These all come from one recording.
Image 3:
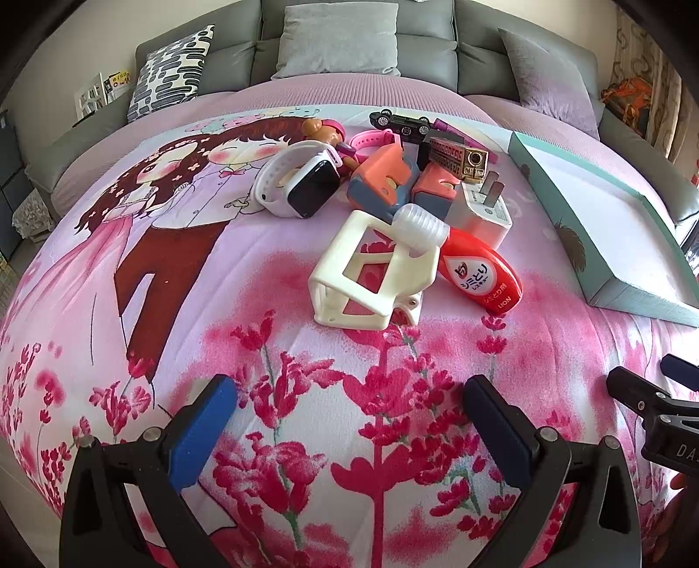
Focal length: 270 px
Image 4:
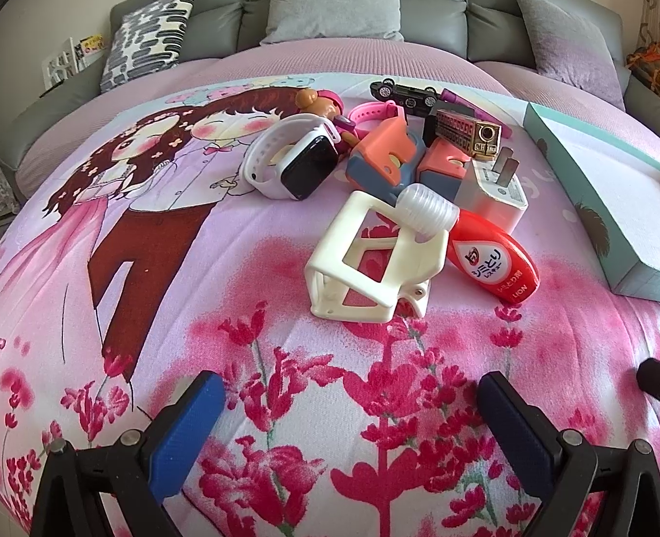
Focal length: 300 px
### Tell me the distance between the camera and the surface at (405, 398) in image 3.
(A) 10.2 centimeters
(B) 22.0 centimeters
(A)

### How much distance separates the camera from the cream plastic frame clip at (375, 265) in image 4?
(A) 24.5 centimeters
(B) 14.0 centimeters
(B)

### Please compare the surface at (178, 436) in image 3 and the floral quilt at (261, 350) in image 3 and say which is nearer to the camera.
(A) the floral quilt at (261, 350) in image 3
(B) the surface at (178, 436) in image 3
(B)

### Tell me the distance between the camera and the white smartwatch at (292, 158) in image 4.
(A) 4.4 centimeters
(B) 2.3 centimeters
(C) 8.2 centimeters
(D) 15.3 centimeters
(D)

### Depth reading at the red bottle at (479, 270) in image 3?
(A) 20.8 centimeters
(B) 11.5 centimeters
(B)

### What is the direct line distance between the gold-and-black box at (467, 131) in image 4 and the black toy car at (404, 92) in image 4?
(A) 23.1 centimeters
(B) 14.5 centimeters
(B)

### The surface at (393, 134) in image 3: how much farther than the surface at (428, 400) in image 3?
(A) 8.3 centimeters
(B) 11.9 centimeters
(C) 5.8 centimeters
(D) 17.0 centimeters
(B)

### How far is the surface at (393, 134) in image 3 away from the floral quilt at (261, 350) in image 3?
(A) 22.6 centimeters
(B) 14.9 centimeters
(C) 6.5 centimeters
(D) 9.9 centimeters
(A)

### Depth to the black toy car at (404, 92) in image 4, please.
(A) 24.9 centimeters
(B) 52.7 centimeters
(A)

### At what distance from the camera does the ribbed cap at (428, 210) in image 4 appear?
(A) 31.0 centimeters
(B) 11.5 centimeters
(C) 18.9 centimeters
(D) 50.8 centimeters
(B)

